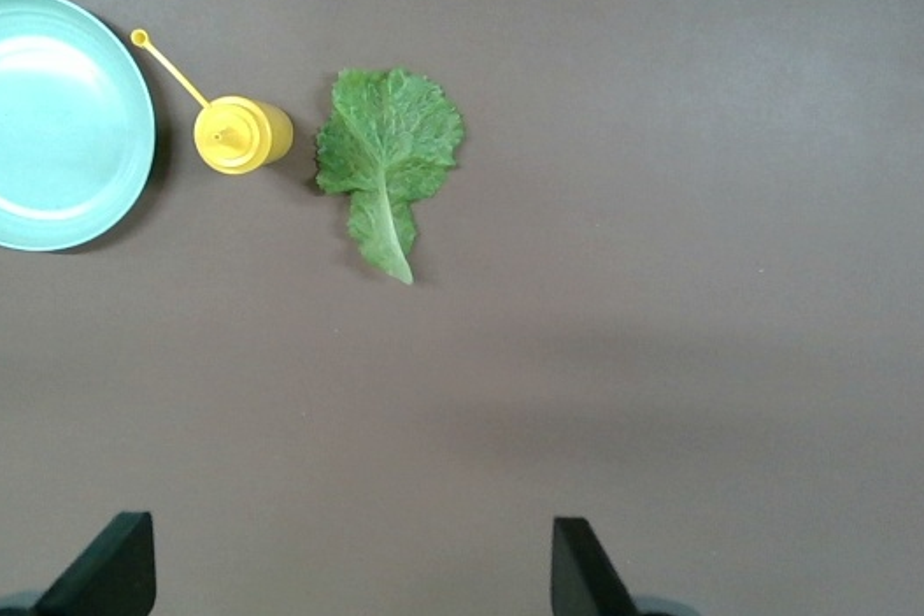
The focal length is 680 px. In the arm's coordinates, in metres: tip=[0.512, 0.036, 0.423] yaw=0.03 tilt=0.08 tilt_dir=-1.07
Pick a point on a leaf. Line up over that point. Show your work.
Leaf: pixel (390, 137)
Spot straight below the gripper: (368, 263)
Error right in the image ≈ 0.019 m
Error up in the image ≈ 0.104 m
Image right, in the arm's axes = (cos(yaw), sin(yaw)) = (cos(0.03), sin(0.03)) = (1.000, 0.030)
Image up, in the arm's axes = (-sin(yaw), cos(yaw)) = (-0.030, 1.000)
Move = error right × image right + error up × image up = 0.019 × (1.000, 0.030) + 0.104 × (-0.030, 1.000) = (0.016, 0.105) m
Target = tip + move = (0.512, 0.036) + (0.016, 0.105) = (0.528, 0.141) m
Distance to move = √(0.016² + 0.105²) = 0.106 m
Lined up already (within 0.02 m)? 0.106 ≥ 0.02, so no
